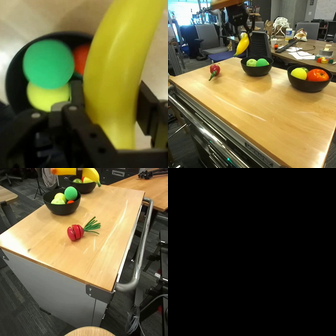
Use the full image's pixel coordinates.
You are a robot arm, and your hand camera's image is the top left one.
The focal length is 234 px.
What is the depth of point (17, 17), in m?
0.322
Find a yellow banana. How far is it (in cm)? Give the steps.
Position in the image: (120, 60)
Endpoints: (90, 45), (144, 60)
Size in pixels = sqrt((144 - 90)**2 + (60 - 45)**2) = 56 px
Physical size ~ 3.5 cm
Depth = focal length * physical size / size in pixels = 234 * 3.5 / 56 = 14.6 cm
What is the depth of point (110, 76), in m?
0.140
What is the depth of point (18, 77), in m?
0.312
